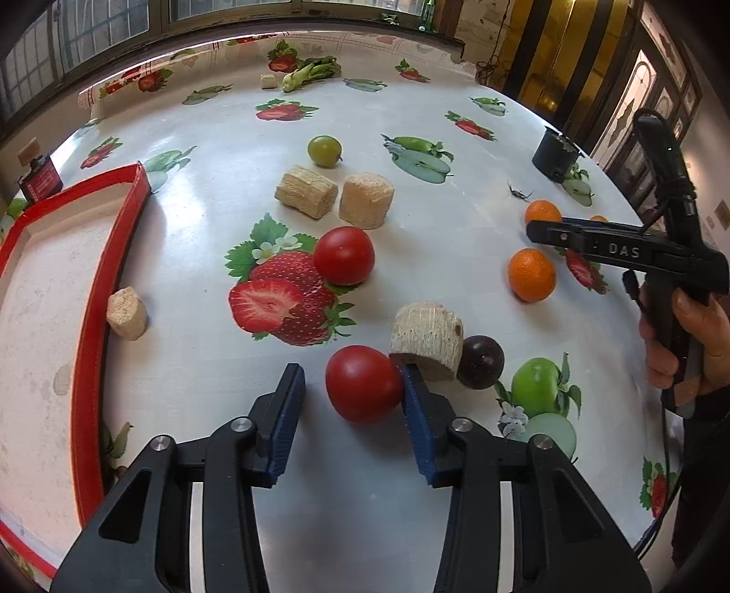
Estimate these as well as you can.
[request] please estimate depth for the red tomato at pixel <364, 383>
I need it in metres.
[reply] about 0.101 meters
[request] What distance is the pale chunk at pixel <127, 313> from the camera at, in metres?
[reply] about 0.113 meters
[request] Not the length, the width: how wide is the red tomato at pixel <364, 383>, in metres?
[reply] about 0.030 meters
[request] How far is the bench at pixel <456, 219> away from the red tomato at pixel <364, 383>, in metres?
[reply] about 0.157 meters
